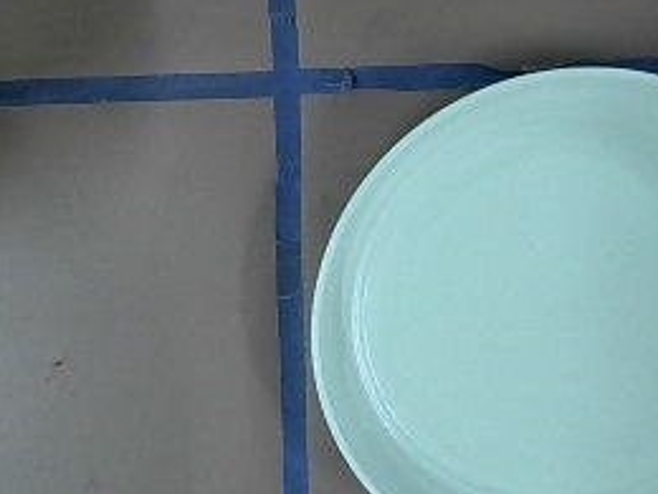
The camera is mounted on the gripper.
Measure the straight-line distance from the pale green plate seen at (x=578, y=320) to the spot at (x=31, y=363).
218mm
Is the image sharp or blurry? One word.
Blurry
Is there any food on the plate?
No, the visible part is empty
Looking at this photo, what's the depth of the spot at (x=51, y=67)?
439mm
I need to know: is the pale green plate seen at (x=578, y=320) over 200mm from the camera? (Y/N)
Y
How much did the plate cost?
Can't tell from the photo
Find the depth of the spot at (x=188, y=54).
441mm
